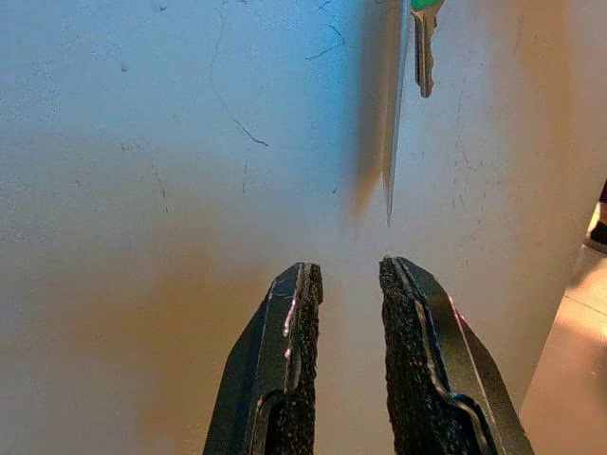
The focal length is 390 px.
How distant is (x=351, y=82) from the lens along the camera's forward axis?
0.148m

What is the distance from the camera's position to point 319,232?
0.537 ft

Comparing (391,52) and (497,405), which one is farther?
(391,52)

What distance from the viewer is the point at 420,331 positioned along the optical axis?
0.251 ft

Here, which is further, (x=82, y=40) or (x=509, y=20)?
(x=509, y=20)

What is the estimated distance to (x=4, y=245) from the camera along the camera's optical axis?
0.098 meters

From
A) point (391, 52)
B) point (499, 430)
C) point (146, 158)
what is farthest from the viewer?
point (391, 52)

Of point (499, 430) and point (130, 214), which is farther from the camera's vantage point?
point (130, 214)

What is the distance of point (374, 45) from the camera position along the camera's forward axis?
14.6 cm

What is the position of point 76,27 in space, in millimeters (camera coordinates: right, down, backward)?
(-55, -48, -92)

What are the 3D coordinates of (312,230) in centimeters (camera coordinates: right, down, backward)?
(0.2, 0.2, -16.1)

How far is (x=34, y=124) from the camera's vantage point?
3.70 inches

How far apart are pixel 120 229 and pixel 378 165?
0.357 ft

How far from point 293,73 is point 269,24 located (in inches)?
0.68

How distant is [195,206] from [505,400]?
0.323ft

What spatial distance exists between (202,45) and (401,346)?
0.097 m

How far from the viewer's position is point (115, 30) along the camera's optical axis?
0.097 m

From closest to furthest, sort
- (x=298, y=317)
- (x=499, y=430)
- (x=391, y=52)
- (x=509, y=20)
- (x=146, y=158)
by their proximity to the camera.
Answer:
(x=499, y=430) < (x=298, y=317) < (x=146, y=158) < (x=391, y=52) < (x=509, y=20)

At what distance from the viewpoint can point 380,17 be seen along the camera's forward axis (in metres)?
0.143

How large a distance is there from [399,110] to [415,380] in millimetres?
125

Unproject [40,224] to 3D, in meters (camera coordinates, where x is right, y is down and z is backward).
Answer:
(-0.070, -0.001, -0.101)

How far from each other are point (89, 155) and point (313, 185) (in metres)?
0.079

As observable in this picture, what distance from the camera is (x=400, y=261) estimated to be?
10.2 centimetres
